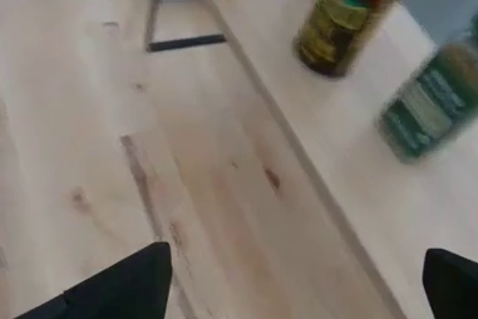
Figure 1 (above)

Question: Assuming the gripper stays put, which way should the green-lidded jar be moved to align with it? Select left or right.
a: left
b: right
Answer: a

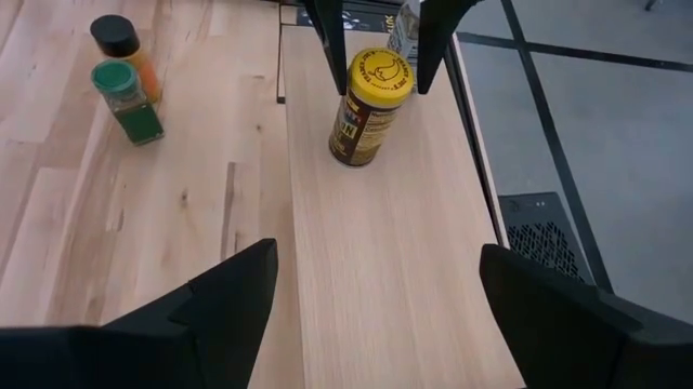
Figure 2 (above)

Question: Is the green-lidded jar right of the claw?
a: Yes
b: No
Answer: b

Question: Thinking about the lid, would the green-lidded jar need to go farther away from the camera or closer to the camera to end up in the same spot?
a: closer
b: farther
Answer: a

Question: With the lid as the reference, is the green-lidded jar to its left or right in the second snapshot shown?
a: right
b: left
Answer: b

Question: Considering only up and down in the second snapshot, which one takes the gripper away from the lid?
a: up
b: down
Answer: b

